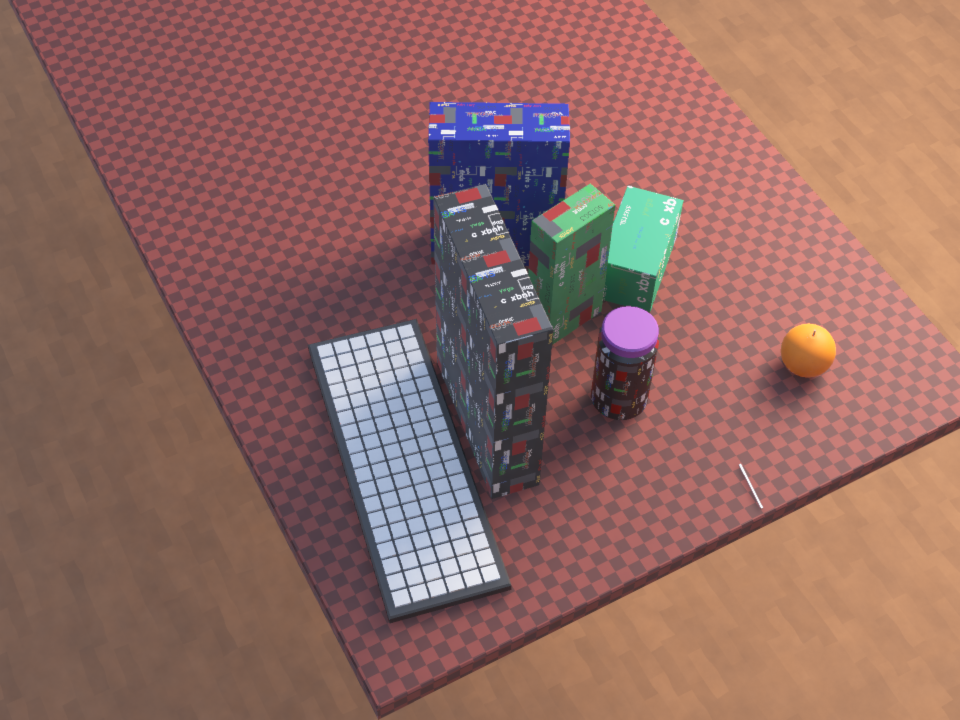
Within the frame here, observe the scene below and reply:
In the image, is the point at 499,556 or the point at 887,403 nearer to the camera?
the point at 499,556

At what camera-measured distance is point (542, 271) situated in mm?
1552

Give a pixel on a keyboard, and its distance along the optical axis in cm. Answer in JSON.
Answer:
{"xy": [407, 472], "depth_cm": 152.7}

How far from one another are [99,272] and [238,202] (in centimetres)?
101.0

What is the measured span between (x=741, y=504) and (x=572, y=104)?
0.625 meters

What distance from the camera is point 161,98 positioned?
6.152 ft

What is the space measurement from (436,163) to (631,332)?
291 mm

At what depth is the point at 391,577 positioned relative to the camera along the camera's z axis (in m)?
1.455

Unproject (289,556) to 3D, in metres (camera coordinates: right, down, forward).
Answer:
(-0.314, 0.324, 2.346)

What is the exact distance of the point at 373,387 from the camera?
159.1 centimetres

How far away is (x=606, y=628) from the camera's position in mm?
2278

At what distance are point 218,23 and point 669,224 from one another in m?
0.721

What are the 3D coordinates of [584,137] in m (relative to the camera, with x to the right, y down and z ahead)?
(0.136, -0.289, 1.843)

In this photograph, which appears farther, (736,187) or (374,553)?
(736,187)

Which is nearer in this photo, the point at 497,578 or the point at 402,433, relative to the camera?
the point at 497,578

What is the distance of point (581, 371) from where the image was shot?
1.628m

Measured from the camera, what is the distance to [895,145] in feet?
9.535

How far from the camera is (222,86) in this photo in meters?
1.889
